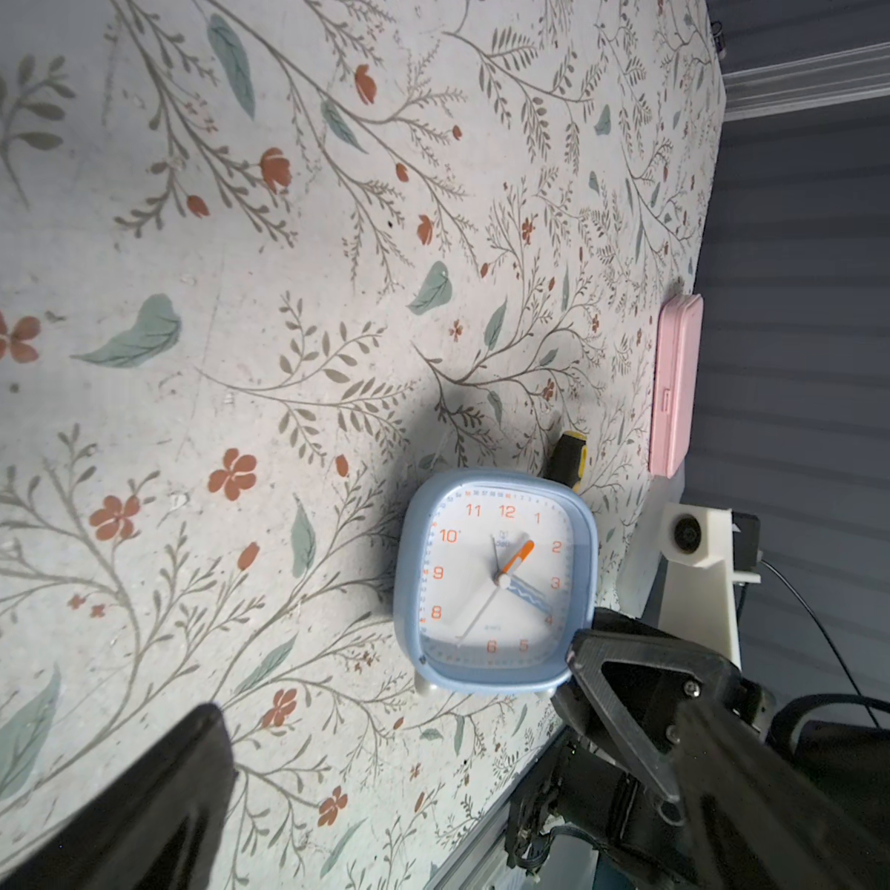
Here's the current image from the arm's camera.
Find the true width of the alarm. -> About 9.1 cm
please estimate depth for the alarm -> About 22.2 cm
